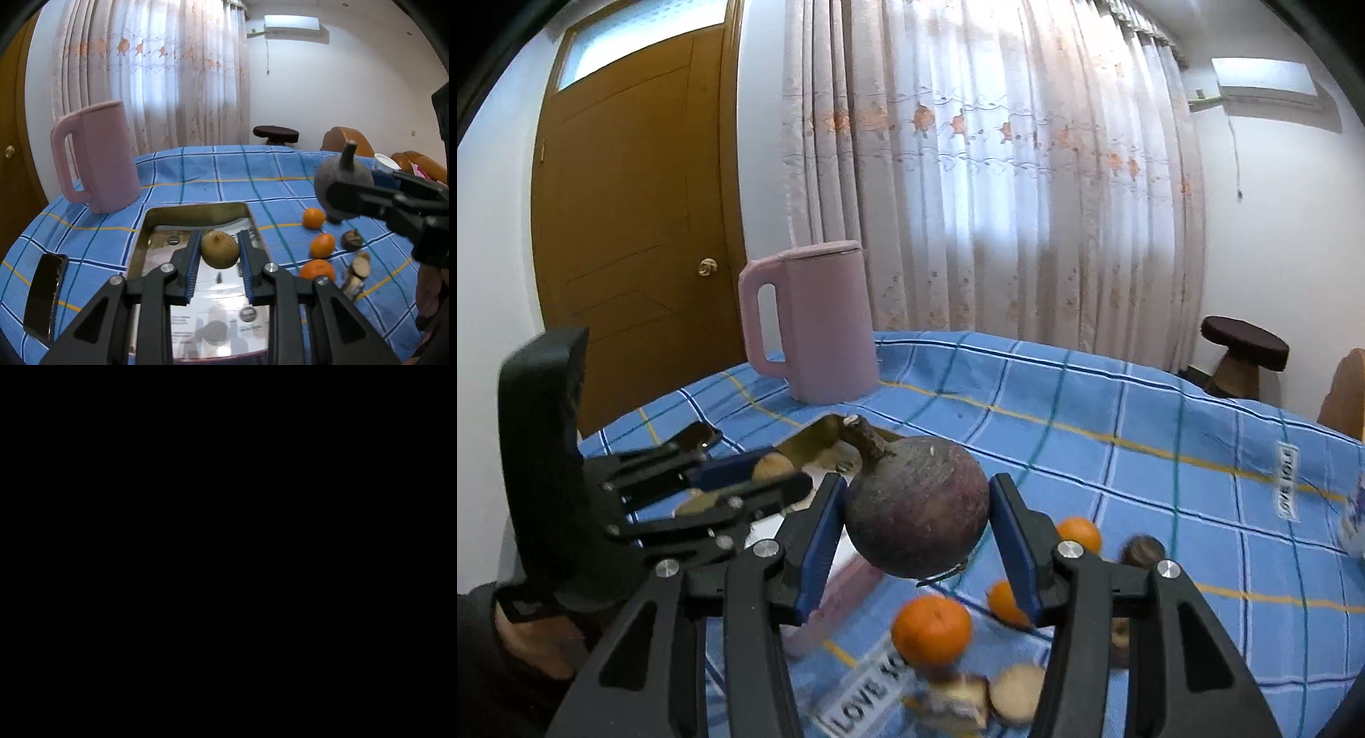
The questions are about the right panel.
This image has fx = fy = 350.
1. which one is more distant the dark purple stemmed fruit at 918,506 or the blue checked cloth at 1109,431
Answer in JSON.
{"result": "blue checked cloth"}
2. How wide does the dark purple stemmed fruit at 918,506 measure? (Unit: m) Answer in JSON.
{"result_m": 0.045}
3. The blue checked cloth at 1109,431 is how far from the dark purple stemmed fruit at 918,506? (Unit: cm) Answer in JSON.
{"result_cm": 32.7}
